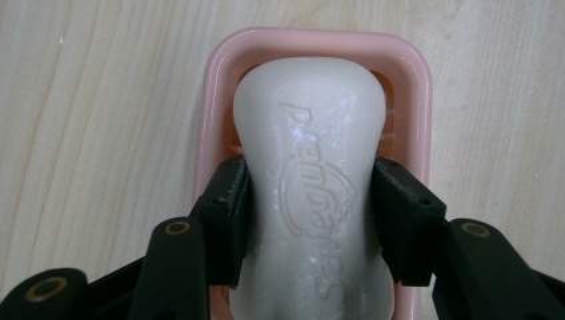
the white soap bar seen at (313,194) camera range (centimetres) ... 7.7
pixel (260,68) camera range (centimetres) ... 9.0
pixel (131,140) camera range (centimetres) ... 14.3
